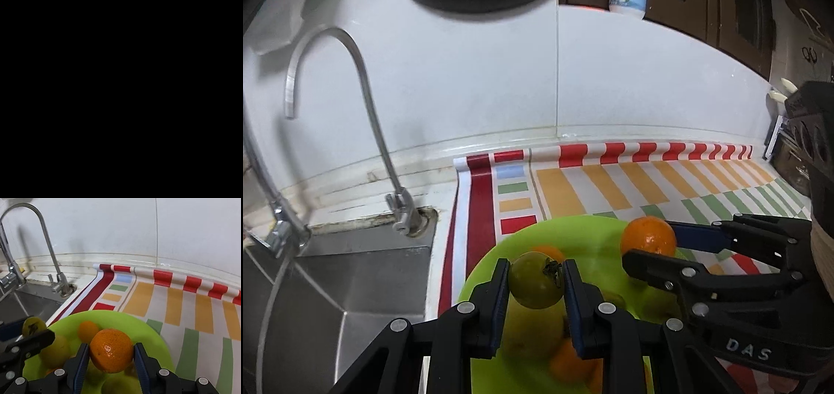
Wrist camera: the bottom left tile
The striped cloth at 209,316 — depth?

About 22.6 cm

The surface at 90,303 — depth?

About 28.5 cm

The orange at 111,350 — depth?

About 10.3 cm

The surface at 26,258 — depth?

About 48.7 cm

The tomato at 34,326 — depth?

About 11.7 cm

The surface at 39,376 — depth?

About 14.8 cm

